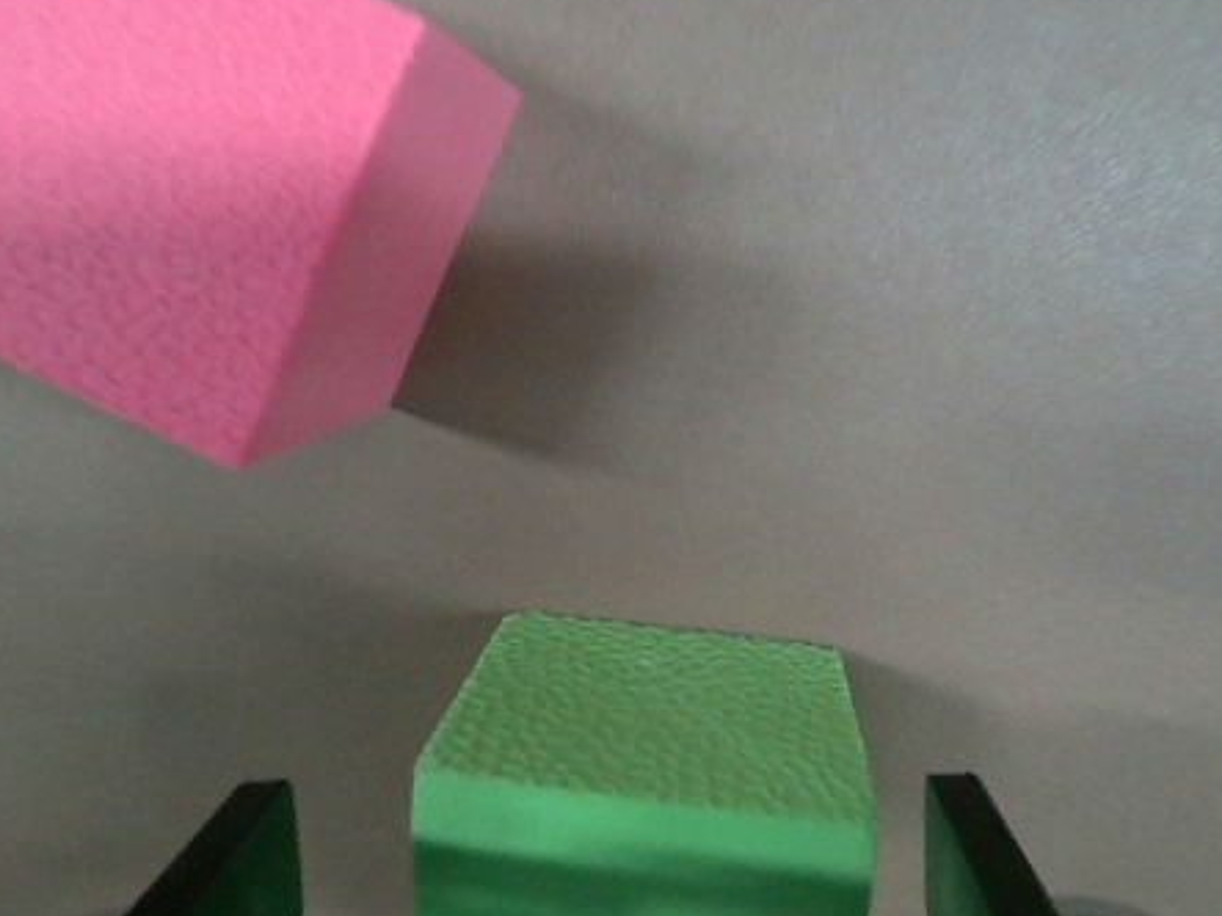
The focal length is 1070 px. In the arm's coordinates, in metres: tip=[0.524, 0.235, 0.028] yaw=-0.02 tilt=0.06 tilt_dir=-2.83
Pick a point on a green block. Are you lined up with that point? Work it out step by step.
Green block: pixel (638, 845)
Going straight down, the gripper lands at: (615, 793)
Error right in the image ≈ 0.007 m
Error up in the image ≈ 0.010 m (measured parallel to the ground, though from here the point appears below the landing spot)
Image right, in the arm's axes = (cos(yaw), sin(yaw)) = (cos(-0.02), sin(-0.02)) = (1.000, -0.020)
Image up, in the arm's axes = (-sin(yaw), cos(yaw)) = (0.020, 1.000)
Move = error right × image right + error up × image up = 0.007 × (1.000, -0.020) + 0.010 × (0.020, 1.000) = (0.007, 0.010) m
Goal = tip + move = (0.524, 0.235) + (0.007, 0.010) = (0.531, 0.245) m
Distance to move = √(0.007² + 0.010²) = 0.012 m
Lined up (within 0.02 m)? 0.012 < 0.02, so yes
